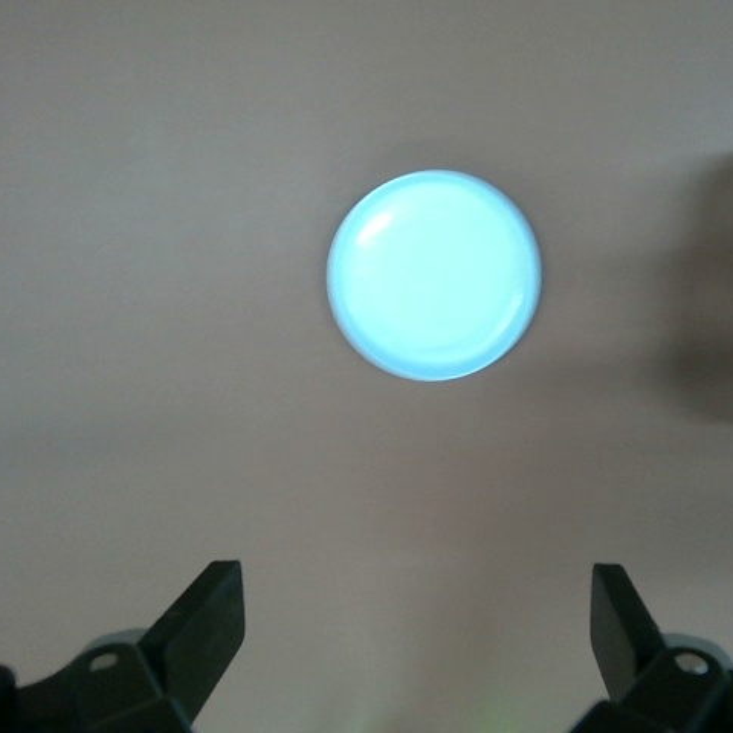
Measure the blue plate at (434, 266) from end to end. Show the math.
Physical size ≈ 19.1 cm
Endpoints: (327, 275), (539, 275)
Size in the image = 539 − 327 = 212 px
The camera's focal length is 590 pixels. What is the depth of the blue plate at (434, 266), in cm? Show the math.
Depth = focal length × physical size / size in the image = 590 × 19.1 / 212 = 53.2 cm
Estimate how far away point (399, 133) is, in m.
0.517
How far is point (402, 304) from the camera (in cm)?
54.3
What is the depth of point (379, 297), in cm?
54.1
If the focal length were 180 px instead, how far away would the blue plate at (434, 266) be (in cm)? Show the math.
Depth = focal length × physical size / size in the image = 180 × 19.1 / 212 = 16.2 cm
